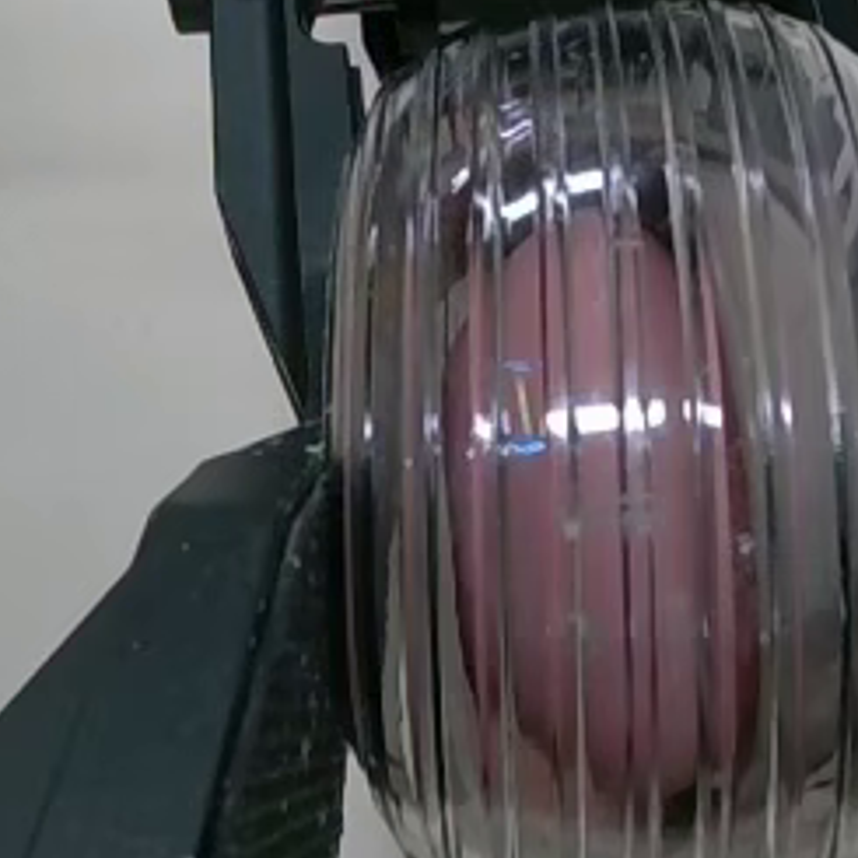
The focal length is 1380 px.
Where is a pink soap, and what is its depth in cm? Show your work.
Position in the image: (593, 460)
Edge pixels: (572, 216), (625, 791)
Span in the image = √((625 - 572)² + (791 - 216)²) = 577 px
Real span ≈ 3.5 cm
Depth = focal length × real span / span in the image = 1380 × 3.5 / 577 = 8.4 cm
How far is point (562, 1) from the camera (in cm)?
14.8
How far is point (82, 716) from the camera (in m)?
0.065
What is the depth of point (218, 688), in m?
0.066
